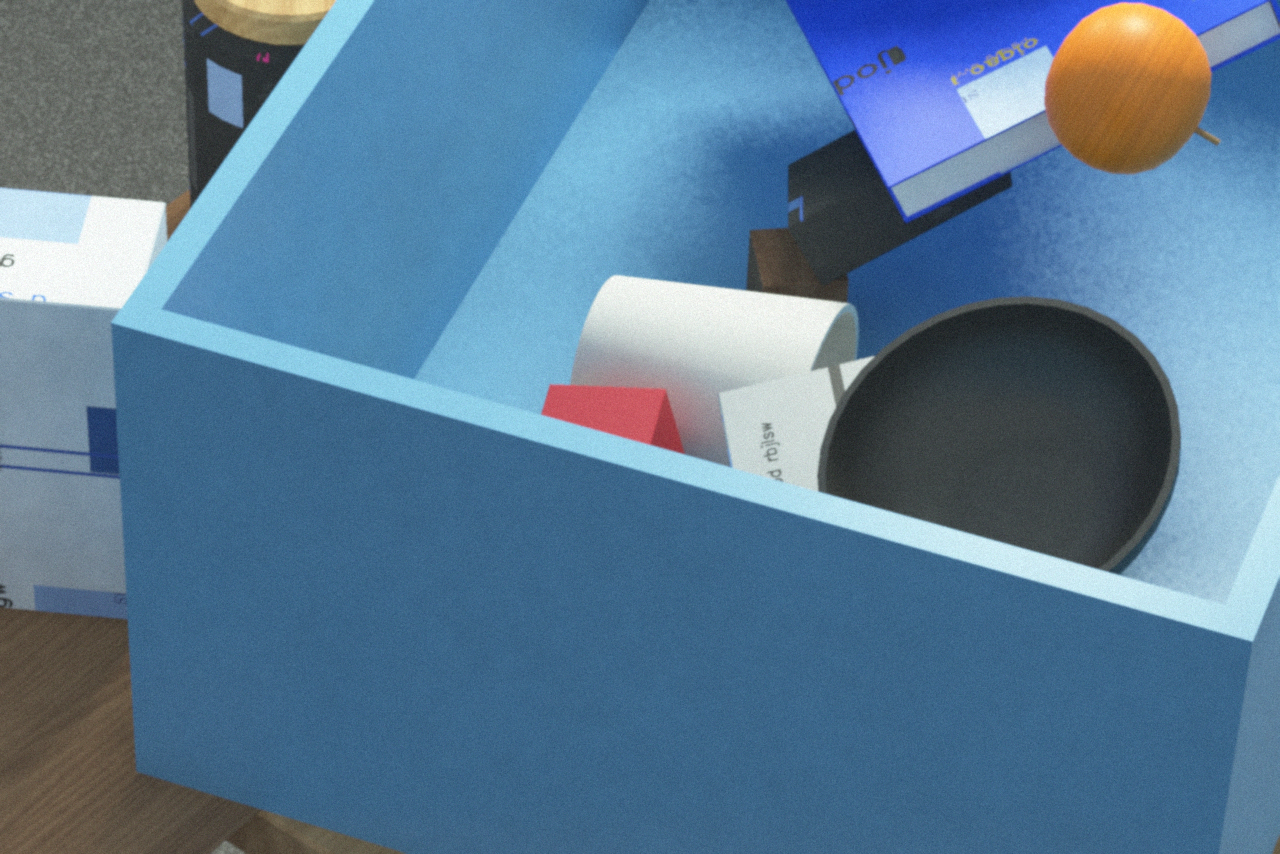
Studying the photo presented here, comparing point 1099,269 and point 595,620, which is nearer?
point 595,620

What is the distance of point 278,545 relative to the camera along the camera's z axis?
5.655 ft

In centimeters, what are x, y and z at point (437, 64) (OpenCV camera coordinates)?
(-7.8, -13.9, 191.0)

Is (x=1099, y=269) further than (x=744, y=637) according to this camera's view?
Yes

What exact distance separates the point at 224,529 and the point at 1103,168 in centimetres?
36.4

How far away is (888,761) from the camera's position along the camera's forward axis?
1682 millimetres

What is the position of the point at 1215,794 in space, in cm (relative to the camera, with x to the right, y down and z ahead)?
(18.9, 12.1, 163.6)

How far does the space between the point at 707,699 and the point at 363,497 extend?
136 millimetres

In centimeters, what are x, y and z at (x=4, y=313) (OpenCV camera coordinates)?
(-22.8, -4.1, 178.9)

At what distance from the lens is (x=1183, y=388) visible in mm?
1999

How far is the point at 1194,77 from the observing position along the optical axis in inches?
72.11

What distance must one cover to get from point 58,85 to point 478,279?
164.2cm

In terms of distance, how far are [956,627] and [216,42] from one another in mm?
476

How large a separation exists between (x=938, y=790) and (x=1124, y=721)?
8.3 cm

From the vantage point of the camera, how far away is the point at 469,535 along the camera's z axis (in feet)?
5.530

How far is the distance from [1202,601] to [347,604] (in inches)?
12.27

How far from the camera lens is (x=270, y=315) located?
1.799 meters

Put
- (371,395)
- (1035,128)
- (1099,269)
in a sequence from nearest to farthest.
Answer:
1. (371,395)
2. (1035,128)
3. (1099,269)

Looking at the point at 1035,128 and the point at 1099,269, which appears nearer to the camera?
the point at 1035,128

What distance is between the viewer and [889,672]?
1655 millimetres

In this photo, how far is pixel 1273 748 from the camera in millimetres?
1728

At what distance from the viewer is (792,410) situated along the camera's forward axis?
1825 millimetres

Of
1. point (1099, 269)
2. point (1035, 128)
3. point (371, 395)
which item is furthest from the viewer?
point (1099, 269)
